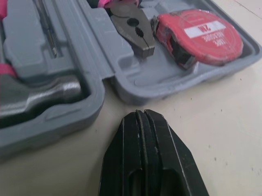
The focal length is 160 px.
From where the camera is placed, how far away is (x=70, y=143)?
0.08 meters

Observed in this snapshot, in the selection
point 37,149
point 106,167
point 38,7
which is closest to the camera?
point 106,167

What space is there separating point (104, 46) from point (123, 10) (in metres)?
0.04

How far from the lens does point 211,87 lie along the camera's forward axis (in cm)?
11.8

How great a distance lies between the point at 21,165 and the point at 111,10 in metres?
0.12

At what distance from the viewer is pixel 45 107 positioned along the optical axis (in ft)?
0.24

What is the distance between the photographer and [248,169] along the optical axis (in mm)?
94

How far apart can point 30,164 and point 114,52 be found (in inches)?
2.87

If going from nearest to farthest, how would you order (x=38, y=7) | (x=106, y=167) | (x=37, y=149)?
(x=106, y=167)
(x=37, y=149)
(x=38, y=7)

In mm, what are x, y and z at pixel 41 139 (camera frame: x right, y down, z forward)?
(-39, 18, 70)

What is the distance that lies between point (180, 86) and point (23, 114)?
0.08 meters

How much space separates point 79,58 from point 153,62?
5.4 centimetres

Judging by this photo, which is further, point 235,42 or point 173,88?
point 235,42

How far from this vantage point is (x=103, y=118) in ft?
0.31

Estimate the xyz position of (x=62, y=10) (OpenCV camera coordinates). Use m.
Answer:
(-0.045, -0.058, 0.104)

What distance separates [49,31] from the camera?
0.334 feet

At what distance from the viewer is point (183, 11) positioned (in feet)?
0.42

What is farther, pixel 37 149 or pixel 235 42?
pixel 235 42

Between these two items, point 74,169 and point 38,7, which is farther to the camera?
point 38,7

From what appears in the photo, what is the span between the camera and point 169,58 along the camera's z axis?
12.1cm

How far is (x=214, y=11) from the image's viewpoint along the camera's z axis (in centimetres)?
15.2

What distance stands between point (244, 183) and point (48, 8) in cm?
16.1

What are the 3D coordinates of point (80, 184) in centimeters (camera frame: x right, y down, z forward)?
(-2.4, 4.1, 7.7)
